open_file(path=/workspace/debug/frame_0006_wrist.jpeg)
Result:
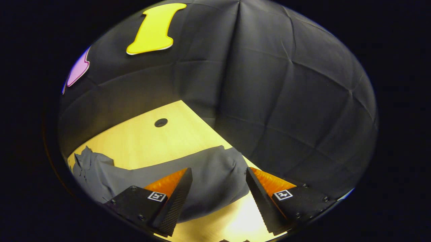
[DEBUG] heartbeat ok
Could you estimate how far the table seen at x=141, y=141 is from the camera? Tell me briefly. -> Somewhere near 305 millimeters.
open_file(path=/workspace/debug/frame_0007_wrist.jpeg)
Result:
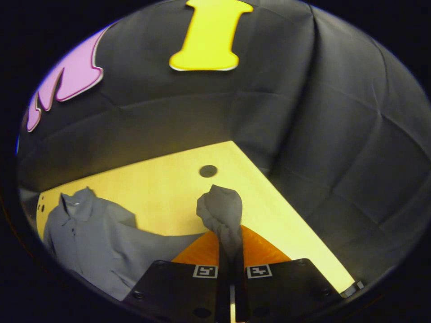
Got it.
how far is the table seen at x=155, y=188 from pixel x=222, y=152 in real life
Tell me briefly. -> Close to 246 millimeters.
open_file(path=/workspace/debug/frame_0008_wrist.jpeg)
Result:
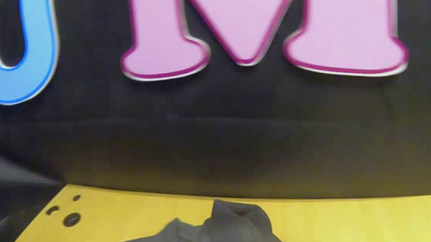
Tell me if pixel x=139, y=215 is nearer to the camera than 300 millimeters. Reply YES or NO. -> NO.
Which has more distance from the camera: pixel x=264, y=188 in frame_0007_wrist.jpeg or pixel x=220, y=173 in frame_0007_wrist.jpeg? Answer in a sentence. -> Pixel x=220, y=173 in frame_0007_wrist.jpeg is farther.
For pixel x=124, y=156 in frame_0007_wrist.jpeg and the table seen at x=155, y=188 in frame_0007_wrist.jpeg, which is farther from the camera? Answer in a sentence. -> The more distant is pixel x=124, y=156 in frame_0007_wrist.jpeg.
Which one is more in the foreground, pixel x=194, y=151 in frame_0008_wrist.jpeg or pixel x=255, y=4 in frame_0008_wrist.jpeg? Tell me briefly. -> Going with pixel x=255, y=4 in frame_0008_wrist.jpeg.
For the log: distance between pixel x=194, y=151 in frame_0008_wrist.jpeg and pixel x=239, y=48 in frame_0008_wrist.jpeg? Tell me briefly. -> Close to 221 millimeters.
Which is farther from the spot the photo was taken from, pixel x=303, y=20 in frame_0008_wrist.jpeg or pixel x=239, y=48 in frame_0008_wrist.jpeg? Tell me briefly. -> Pixel x=239, y=48 in frame_0008_wrist.jpeg, I'd say.
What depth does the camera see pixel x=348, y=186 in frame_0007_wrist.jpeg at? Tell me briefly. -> Approximately 368 millimeters.
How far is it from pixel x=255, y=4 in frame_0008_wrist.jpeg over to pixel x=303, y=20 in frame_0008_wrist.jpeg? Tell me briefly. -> Approximately 58 millimeters.
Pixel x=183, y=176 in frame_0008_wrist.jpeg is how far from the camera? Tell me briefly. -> 490 millimeters or so.
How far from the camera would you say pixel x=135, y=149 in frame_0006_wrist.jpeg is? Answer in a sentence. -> Its depth is about 271 millimeters.
